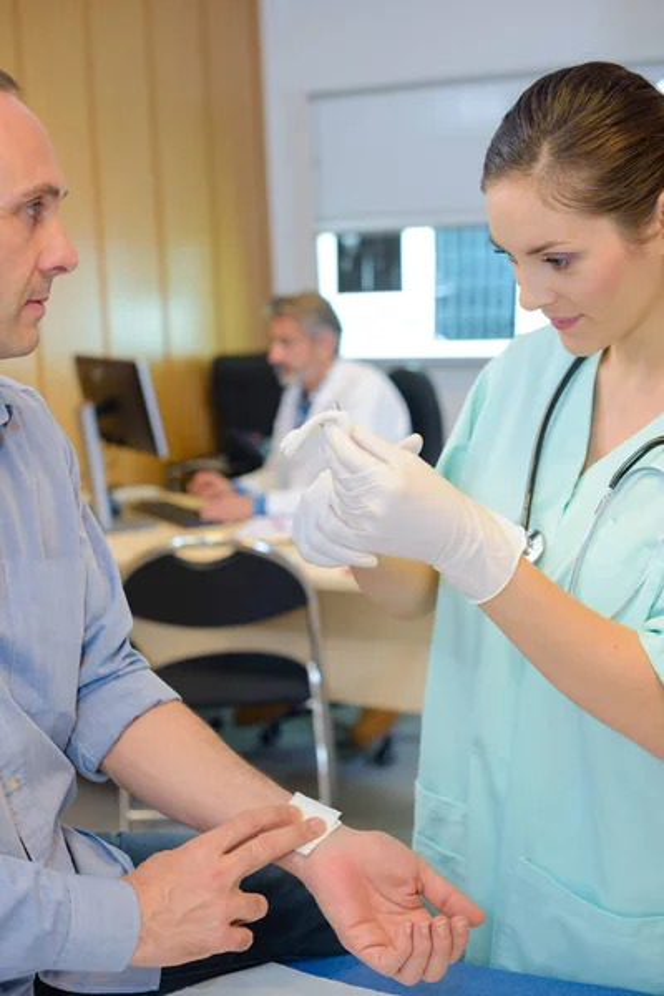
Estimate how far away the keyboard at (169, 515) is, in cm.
325.4
